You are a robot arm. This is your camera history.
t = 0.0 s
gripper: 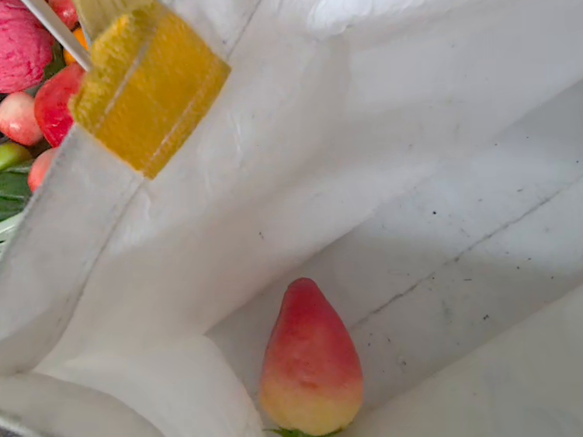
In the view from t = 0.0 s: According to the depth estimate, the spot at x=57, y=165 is 11.9 centimetres from the camera.
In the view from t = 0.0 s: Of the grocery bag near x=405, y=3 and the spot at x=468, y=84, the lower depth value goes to the grocery bag near x=405, y=3.
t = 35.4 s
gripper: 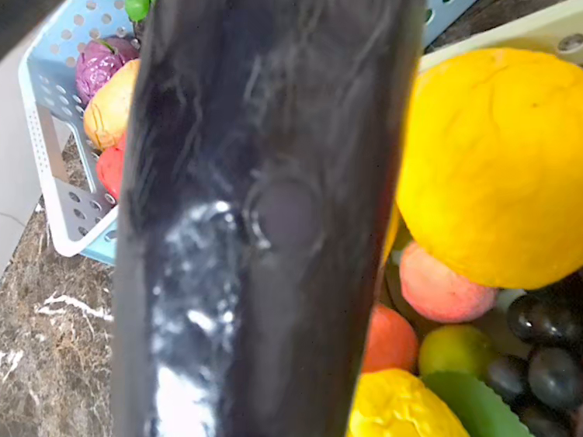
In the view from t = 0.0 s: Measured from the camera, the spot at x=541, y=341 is 28.2 centimetres away.
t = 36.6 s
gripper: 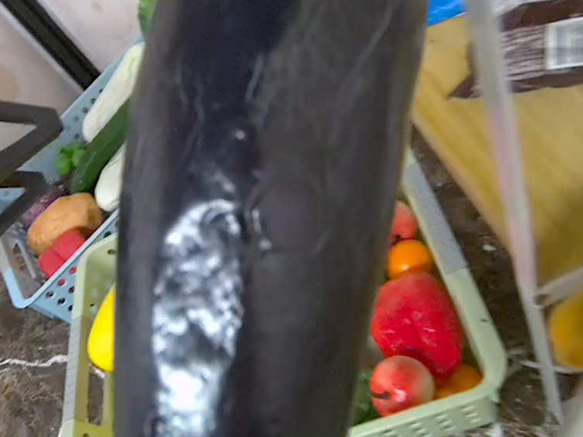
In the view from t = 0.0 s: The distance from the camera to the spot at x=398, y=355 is 31.2 centimetres.
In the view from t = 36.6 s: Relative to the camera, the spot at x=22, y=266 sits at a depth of 51.9 centimetres.
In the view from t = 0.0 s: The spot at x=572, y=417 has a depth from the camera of 24.3 centimetres.
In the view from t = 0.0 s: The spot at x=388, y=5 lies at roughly 18.4 centimetres from the camera.
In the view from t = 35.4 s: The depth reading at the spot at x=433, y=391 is 20.4 centimetres.
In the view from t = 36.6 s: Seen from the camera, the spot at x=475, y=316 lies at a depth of 29.8 centimetres.
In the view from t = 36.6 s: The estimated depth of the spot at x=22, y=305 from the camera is 45.0 centimetres.
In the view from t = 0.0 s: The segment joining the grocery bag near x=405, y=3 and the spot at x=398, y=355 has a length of 19.2 centimetres.
